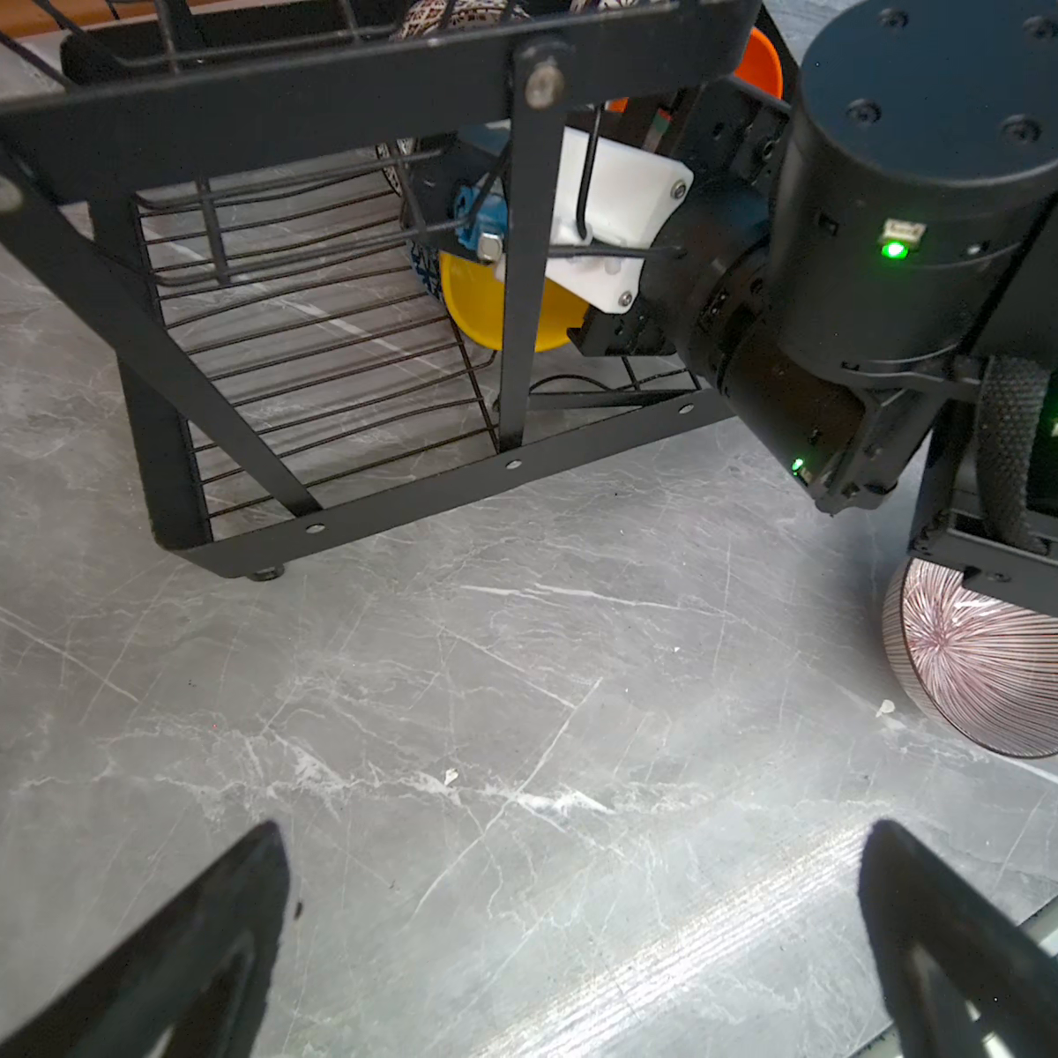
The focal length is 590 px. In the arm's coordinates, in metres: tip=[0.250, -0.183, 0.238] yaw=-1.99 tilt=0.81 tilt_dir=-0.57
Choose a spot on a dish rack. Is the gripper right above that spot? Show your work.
Dish rack: pixel (326, 420)
Spot straight below the gripper: (517, 771)
Error right in the picture ≈ -0.114 m
Error up in the picture ≈ 0.176 m
Picture right, in the arm's axes = (cos(yaw), sin(yaw)) = (cos(-1.99), sin(-1.99)) = (-0.407, -0.913)
Picture up, in the arm's axes = (-sin(yaw), cos(yaw)) = (0.913, -0.407)
Move = error right * picture right + error up * picture up = -0.114 * (-0.407, -0.913) + 0.176 * (0.913, -0.407) = (0.207, 0.032) m
New position = tip + move = (0.250, -0.183) + (0.207, 0.032) = (0.457, -0.151) m
Length of the move = sqrt(0.207^2 + 0.032^2) = 0.209 m
Lined up (within 0.02 m)? 0.209 >= 0.02, so no
